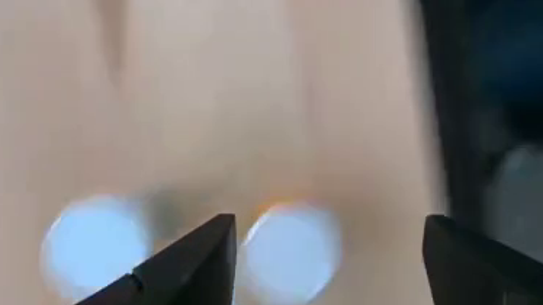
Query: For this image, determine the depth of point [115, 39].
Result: 195 mm
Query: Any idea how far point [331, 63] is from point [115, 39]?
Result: 90 mm
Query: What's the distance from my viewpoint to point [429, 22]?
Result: 203 mm
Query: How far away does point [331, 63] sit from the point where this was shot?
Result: 201 mm
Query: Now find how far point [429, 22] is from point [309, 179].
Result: 87 mm
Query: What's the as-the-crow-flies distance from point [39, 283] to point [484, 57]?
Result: 212 mm
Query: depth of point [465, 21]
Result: 206 mm
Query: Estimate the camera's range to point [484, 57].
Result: 206 mm
